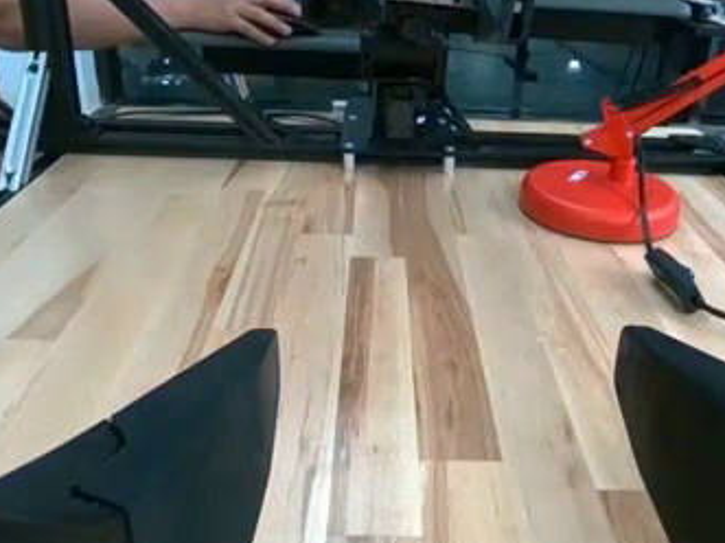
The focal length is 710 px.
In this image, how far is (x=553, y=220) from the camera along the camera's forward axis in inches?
24.61

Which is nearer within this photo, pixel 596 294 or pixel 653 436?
pixel 653 436

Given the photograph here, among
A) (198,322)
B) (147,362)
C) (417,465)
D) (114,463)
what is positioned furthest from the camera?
(198,322)

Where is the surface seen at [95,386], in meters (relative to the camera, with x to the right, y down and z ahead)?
(-0.154, 0.066, 0.419)

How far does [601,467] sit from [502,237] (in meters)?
0.28

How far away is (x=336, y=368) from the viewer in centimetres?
44.1

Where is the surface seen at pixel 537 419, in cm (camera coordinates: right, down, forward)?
(10.0, 8.4, 40.4)

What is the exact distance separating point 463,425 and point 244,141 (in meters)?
0.47

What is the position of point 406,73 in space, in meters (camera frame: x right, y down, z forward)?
(0.047, -0.208, 0.734)

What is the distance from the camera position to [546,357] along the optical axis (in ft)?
1.50

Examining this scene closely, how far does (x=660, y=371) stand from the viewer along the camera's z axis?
0.09 m

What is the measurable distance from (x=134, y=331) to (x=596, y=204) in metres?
0.40

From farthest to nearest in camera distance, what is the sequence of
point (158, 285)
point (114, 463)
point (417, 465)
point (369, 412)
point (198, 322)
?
point (158, 285), point (198, 322), point (369, 412), point (417, 465), point (114, 463)

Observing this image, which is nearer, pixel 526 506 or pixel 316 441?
pixel 526 506

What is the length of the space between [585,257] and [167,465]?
55.6 cm

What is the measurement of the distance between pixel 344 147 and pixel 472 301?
0.944ft

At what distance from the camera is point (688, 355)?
92mm

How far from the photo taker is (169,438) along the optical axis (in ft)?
0.23

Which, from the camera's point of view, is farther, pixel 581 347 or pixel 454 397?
pixel 581 347

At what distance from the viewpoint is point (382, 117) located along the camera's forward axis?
760 millimetres

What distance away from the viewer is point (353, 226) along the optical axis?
621 millimetres

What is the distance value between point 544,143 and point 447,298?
0.35 meters

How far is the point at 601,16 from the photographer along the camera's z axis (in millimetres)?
981
